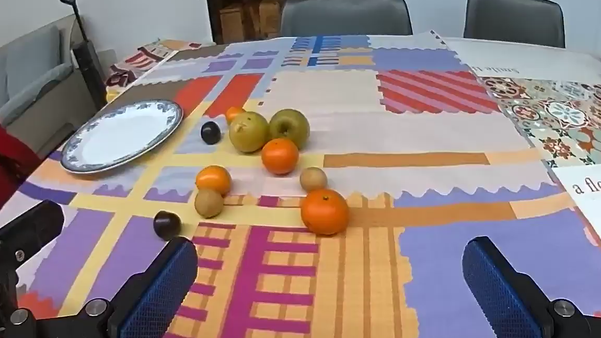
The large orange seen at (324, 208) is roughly 4 cm across.
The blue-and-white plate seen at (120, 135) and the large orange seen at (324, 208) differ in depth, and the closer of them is the large orange.
